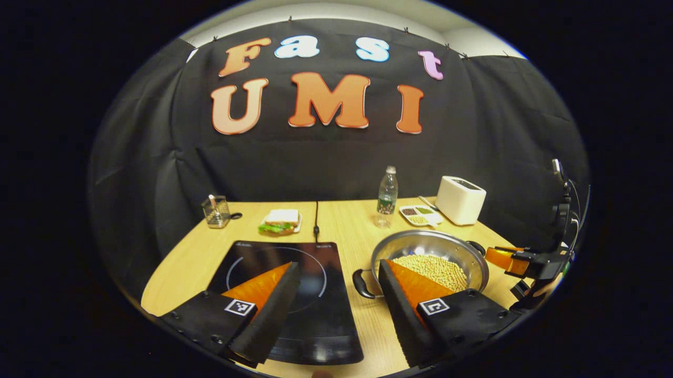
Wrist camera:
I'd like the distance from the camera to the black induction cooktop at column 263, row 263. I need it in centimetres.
about 32.3 centimetres
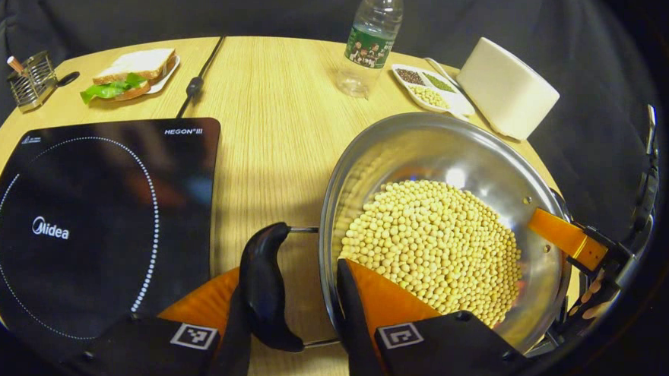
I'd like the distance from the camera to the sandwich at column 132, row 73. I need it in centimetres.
about 21.0 centimetres
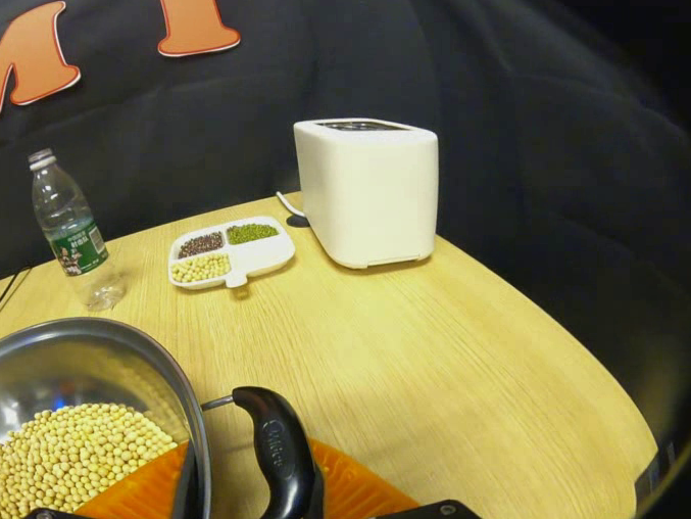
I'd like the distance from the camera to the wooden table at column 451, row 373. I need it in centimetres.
about 23.1 centimetres
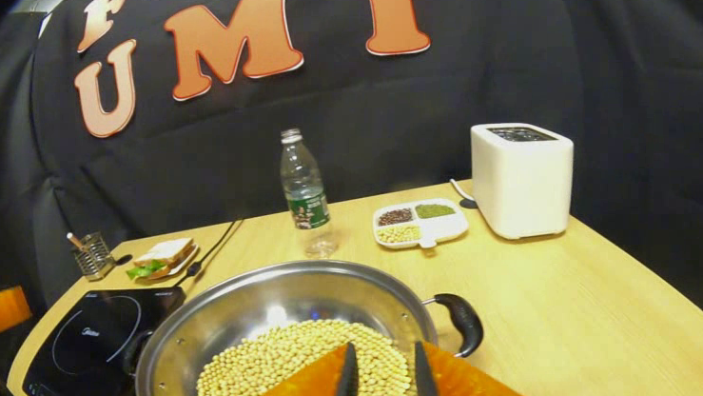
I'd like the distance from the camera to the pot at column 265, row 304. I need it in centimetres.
about 32.6 centimetres
